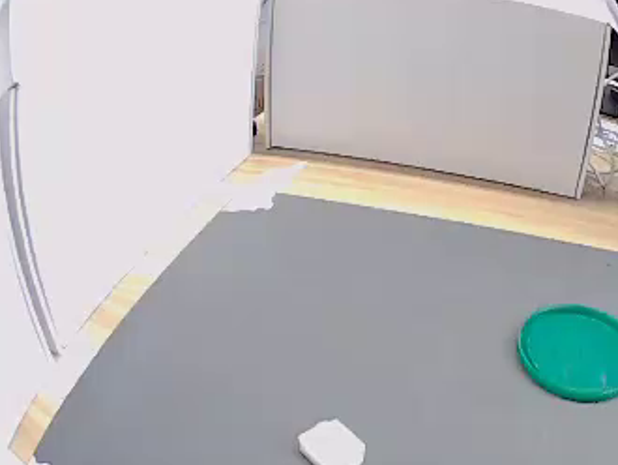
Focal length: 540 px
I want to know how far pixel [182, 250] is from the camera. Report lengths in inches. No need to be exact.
16
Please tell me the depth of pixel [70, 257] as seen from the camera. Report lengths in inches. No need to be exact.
12
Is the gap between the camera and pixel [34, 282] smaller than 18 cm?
No
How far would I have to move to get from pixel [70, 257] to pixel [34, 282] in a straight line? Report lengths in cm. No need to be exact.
5
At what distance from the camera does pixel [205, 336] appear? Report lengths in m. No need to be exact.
0.33
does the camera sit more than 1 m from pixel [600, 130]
No
